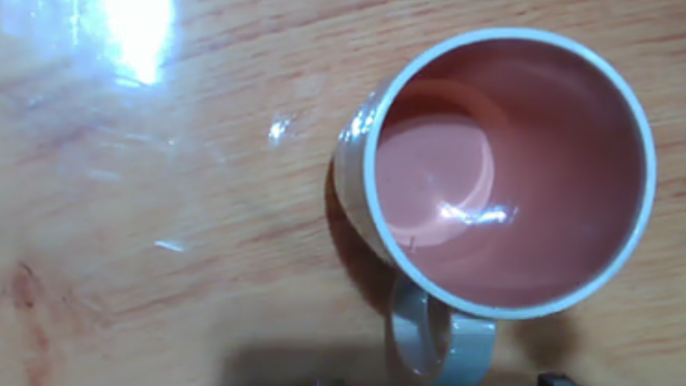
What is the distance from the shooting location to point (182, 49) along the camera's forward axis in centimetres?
31.6

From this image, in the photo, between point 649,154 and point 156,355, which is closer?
point 649,154

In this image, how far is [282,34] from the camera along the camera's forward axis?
32.4 cm

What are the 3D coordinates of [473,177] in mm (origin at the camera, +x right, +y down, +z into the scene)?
(51, -6, 334)

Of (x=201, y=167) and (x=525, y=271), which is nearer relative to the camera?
(x=525, y=271)

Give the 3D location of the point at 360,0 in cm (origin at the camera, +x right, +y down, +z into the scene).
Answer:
(0.7, -7.5, 32.9)

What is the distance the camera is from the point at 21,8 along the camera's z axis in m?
0.304

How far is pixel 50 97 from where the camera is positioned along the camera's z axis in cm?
30.7

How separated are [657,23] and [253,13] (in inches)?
6.55

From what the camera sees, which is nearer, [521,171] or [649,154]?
[649,154]

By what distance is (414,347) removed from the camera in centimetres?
30.7

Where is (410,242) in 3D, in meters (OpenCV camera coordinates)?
(0.027, 0.019, 0.330)

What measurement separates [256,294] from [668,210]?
175 millimetres

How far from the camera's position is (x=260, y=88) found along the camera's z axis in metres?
0.323

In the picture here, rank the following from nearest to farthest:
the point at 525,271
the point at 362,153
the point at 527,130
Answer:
the point at 362,153, the point at 525,271, the point at 527,130

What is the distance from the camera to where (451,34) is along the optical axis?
337 mm

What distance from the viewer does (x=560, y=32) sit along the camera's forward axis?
0.346 meters

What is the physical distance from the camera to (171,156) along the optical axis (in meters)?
0.316

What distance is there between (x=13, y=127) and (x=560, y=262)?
199 millimetres

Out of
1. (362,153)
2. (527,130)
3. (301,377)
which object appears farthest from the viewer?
(301,377)

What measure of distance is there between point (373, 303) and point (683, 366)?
0.136 m

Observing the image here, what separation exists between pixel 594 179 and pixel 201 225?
14.4 centimetres

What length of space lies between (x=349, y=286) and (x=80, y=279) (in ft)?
0.340
